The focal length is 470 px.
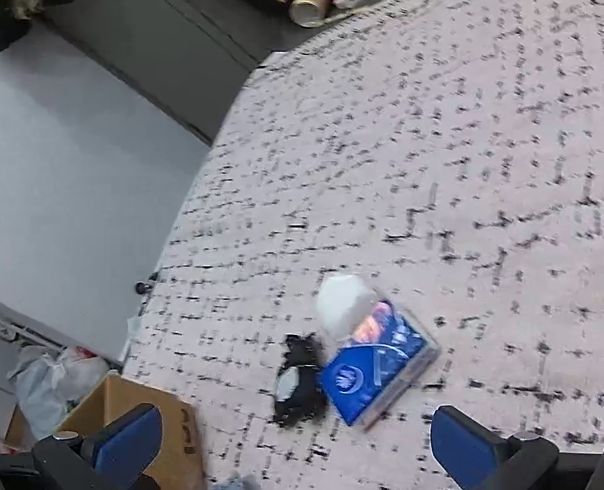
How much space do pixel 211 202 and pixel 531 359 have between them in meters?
0.46

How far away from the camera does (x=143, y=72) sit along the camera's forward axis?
1.52m

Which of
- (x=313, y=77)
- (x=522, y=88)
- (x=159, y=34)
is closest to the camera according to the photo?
(x=522, y=88)

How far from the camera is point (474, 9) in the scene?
413mm

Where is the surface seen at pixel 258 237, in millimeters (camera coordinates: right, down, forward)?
(-45, -8, 480)

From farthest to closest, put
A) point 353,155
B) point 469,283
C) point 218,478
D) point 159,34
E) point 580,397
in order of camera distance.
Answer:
point 159,34, point 353,155, point 218,478, point 469,283, point 580,397

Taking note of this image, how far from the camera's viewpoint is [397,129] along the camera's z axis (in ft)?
1.33

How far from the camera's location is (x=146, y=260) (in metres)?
1.55

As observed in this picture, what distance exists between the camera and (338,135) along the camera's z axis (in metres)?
0.47

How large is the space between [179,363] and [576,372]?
392 millimetres

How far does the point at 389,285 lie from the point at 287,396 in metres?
0.10

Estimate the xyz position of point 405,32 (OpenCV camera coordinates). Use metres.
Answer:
(0.118, -0.245, 0.488)

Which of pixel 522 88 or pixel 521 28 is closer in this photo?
pixel 522 88

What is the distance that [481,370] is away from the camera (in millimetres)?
227

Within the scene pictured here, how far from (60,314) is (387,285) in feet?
4.24

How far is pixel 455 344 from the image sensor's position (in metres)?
0.25

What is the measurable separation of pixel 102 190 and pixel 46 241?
268 millimetres

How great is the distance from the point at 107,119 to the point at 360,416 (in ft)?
5.05

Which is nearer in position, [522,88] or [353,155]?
[522,88]

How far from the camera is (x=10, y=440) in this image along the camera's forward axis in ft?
6.48

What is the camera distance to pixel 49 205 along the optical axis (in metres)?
1.33

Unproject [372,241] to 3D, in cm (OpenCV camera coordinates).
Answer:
(5.3, -0.3, 35.1)
